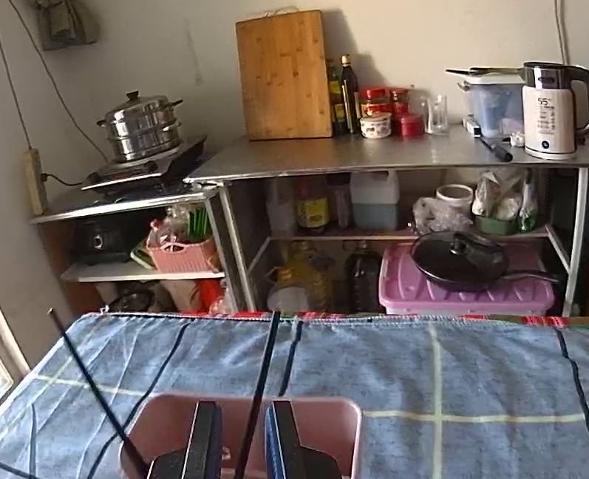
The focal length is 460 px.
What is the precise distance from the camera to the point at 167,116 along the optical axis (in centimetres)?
143.5

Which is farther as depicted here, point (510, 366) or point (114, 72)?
point (114, 72)

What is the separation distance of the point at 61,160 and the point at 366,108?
113.3 centimetres

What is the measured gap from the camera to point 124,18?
154.8 centimetres

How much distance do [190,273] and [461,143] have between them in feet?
3.019

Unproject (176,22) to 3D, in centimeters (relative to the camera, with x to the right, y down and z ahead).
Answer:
(-41.3, -82.8, 153.2)

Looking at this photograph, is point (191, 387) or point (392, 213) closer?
point (191, 387)

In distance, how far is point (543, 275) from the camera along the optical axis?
123.2 cm

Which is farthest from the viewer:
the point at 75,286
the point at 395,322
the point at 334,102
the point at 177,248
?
the point at 75,286

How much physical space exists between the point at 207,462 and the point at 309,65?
1508 mm

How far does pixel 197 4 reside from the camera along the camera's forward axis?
1.488 m

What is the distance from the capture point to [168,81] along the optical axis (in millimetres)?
1640

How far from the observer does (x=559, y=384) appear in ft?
1.344

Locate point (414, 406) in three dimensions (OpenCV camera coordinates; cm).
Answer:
(12.5, 16.4, 42.7)

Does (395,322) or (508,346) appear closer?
(508,346)

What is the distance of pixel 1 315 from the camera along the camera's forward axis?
51.46 inches

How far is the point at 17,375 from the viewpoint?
1.411m

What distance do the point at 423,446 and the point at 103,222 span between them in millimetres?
1450

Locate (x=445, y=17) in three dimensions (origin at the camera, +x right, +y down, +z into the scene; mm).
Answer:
(515, -746, 1329)

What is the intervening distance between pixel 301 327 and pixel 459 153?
32.16 inches

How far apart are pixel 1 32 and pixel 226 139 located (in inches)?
37.58

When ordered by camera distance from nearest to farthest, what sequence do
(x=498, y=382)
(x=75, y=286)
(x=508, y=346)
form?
1. (x=498, y=382)
2. (x=508, y=346)
3. (x=75, y=286)

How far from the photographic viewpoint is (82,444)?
0.424m
